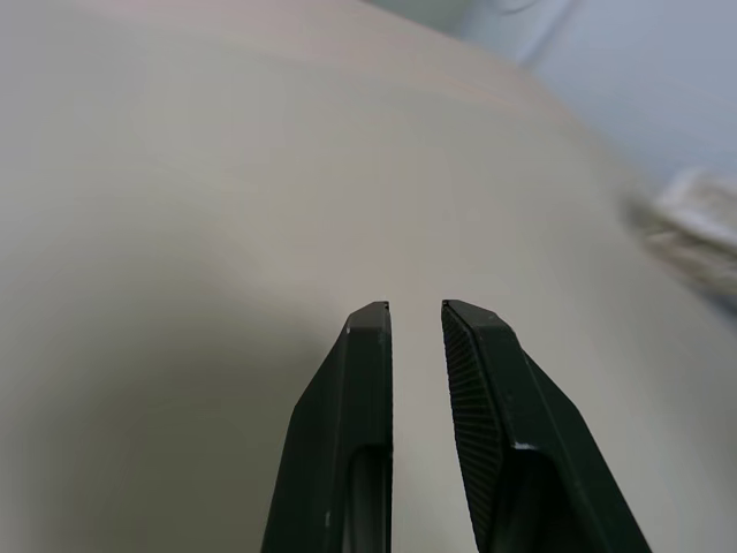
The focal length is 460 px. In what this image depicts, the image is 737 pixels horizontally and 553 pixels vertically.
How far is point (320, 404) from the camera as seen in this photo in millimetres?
66

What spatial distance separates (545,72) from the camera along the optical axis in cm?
84.8

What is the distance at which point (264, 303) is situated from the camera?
0.476ft

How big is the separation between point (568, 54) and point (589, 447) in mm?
948

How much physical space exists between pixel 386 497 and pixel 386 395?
1.4 cm

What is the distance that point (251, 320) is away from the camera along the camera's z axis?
0.452 ft

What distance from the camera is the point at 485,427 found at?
0.066m

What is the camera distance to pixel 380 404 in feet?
0.208

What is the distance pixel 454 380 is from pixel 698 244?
42.5cm

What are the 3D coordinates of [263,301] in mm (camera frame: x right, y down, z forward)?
(-33, 7, 146)

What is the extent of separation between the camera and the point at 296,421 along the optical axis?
0.066m

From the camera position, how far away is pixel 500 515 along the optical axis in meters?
0.064

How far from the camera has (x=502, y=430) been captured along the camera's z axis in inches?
2.40

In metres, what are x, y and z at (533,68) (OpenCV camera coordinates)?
(0.314, -0.399, 0.851)

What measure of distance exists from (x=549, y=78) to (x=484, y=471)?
3.073 feet

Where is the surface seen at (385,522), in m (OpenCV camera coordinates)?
(0.002, 0.035, 0.064)
